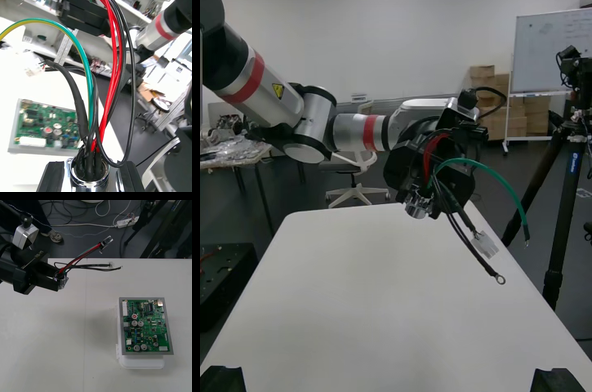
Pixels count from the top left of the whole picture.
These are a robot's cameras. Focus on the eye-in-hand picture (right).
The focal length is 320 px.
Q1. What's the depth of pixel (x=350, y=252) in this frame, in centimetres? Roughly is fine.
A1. 95

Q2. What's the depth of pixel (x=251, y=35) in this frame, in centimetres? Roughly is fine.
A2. 456

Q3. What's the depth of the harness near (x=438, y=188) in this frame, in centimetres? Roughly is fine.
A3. 41

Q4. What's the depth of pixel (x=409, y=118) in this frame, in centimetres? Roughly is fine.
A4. 54

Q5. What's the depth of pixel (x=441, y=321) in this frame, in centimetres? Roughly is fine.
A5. 66

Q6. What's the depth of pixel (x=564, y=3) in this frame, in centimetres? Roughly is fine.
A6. 457

